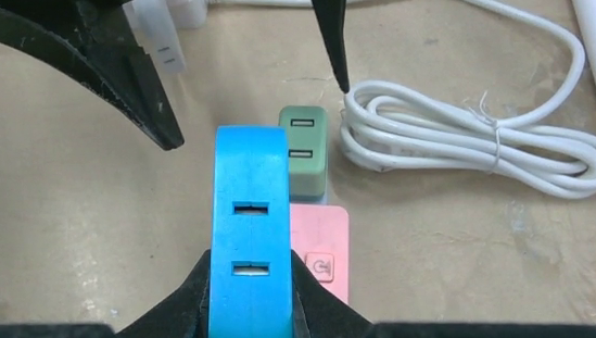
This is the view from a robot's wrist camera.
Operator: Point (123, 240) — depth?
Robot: 30.2 centimeters
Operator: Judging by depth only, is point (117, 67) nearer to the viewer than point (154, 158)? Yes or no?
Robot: yes
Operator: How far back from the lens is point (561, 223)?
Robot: 30.7 centimeters
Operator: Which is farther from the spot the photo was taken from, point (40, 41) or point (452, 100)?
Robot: point (452, 100)
